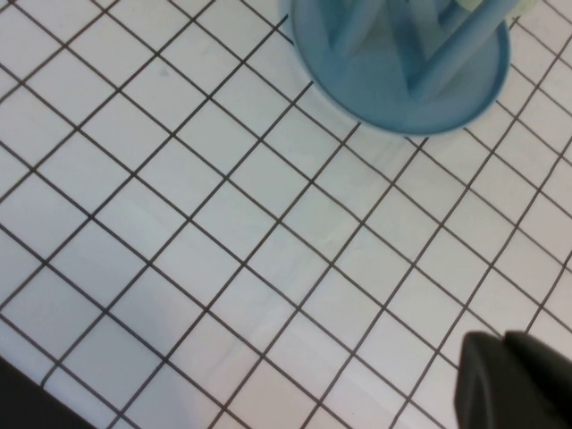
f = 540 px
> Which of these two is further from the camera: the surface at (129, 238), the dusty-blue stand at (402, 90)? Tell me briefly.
Looks like the dusty-blue stand at (402, 90).
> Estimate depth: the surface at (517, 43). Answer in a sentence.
It's about 47.1 centimeters away.
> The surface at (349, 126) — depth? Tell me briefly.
About 41.5 centimeters from the camera.
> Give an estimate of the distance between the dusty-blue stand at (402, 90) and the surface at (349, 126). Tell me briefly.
About 5.6 centimeters.
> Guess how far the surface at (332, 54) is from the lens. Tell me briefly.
42.4 centimeters, roughly.
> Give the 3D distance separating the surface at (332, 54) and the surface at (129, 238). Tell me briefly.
Around 21.0 centimeters, point to point.
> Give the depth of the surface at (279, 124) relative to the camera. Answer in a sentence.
The camera is 40.3 centimeters from the surface at (279, 124).
